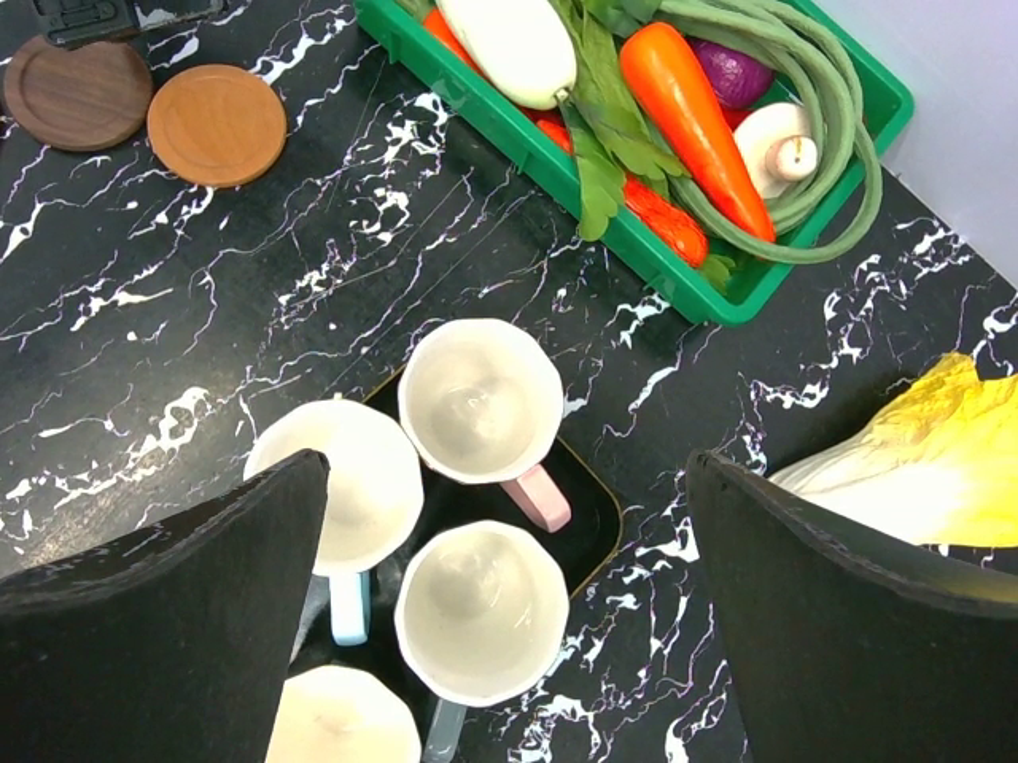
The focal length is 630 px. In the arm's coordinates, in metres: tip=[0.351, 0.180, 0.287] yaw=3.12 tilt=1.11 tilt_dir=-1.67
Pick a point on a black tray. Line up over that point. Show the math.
Black tray: at (584, 544)
Where the gripper would land: (445, 511)
Offset right in the picture ≈ 0.092 m
Offset up in the picture ≈ -0.021 m
Picture right, in the arm's axes = (cos(yaw), sin(yaw)) = (cos(3.12), sin(3.12)) = (-1.000, 0.022)
Picture up, in the arm's axes = (-sin(yaw), cos(yaw)) = (-0.022, -1.000)
Move = offset right · picture right + offset up · picture up = 0.092 · (-1.000, 0.022) + (-0.021) · (-0.022, -1.000) = (-0.092, 0.023) m
Goal = tip + move = (0.351, 0.180) + (-0.092, 0.023) = (0.259, 0.203) m
Distance to move = √((-0.092)² + 0.023²) = 0.095 m
Lined up to begin with (within 0.02 m)? 0.095 ≥ 0.02, so no
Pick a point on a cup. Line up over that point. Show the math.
Cup: at (482, 406)
Where the gripper would land: (445, 511)
Offset right in the picture ≈ 0.016 m
Offset up in the picture ≈ 0.056 m
Picture right, in the arm's axes = (cos(yaw), sin(yaw)) = (cos(3.12), sin(3.12)) = (-1.000, 0.022)
Picture up, in the arm's axes = (-sin(yaw), cos(yaw)) = (-0.022, -1.000)
Move = offset right · picture right + offset up · picture up = 0.016 · (-1.000, 0.022) + 0.056 · (-0.022, -1.000) = (-0.017, -0.056) m
Goal = tip + move = (0.351, 0.180) + (-0.017, -0.056) = (0.334, 0.124) m
Distance to move = √((-0.017)² + (-0.056)²) = 0.059 m
Lined up to begin with (within 0.02 m)? 0.059 ≥ 0.02, so no
